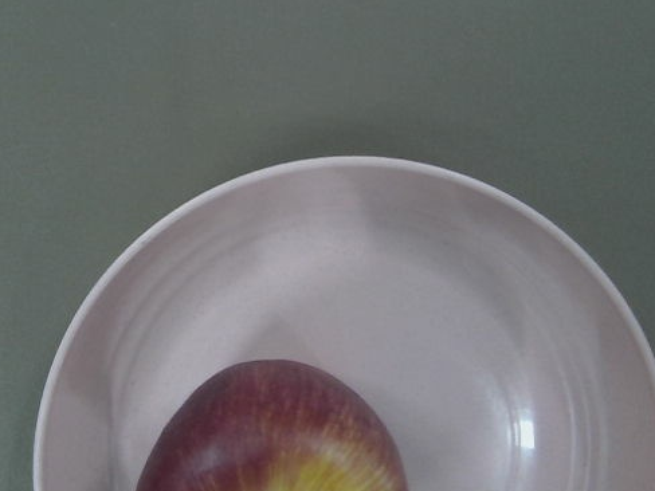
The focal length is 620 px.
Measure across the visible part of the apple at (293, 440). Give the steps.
Real size ≈ 6.4 cm
Endpoints: (157, 440), (392, 440)
Apparent size = 392 - 157 = 235 px
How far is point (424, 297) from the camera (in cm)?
21.1
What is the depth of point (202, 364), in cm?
21.5
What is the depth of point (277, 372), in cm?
17.6
